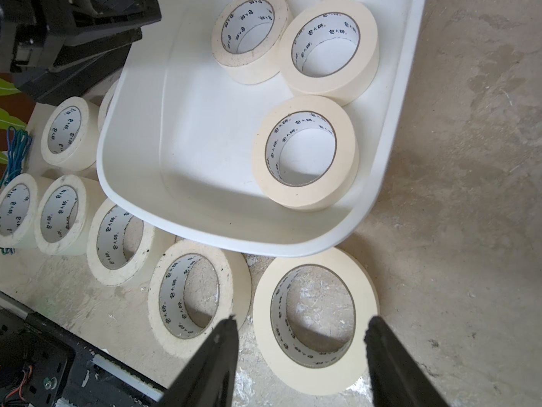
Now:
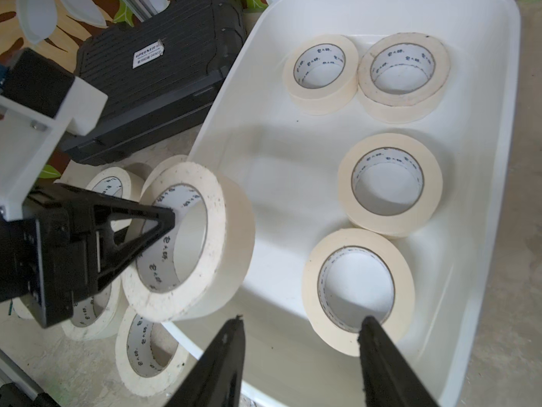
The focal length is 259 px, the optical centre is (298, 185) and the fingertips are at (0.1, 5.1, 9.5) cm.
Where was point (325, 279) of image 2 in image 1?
[277, 155]
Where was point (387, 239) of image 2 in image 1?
[328, 99]
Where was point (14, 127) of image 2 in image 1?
out of view
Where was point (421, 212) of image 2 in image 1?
[358, 62]
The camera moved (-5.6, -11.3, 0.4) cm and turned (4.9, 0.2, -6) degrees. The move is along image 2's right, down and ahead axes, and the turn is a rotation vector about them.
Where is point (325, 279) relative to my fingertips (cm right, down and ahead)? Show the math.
In image 1: (277, 155)
Lens distortion: small, but non-square pixels can throw off triangulation
Depth by eye ≈ 31.0 cm
Right of the camera ≈ 3.2 cm
Down from the camera ≈ 10.5 cm
From the fingertips = (right, down, depth) − fingertips = (3.2, 10.5, 31.0) − (0.1, 5.1, 9.5) = (3.1, 5.4, 21.5) cm
Between the fingers? no
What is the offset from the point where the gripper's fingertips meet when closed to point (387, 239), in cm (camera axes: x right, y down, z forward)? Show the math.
In image 1: (328, 99)
Lens distortion: small, but non-square pixels can throw off triangulation
Depth by eye ≈ 27.9 cm
Right of the camera ≈ 9.5 cm
Down from the camera ≈ 5.5 cm
From the fingertips = (right, down, depth) − fingertips = (9.5, 5.5, 27.9) − (0.1, 5.1, 9.5) = (9.4, 0.4, 18.4) cm
Between the fingers? no
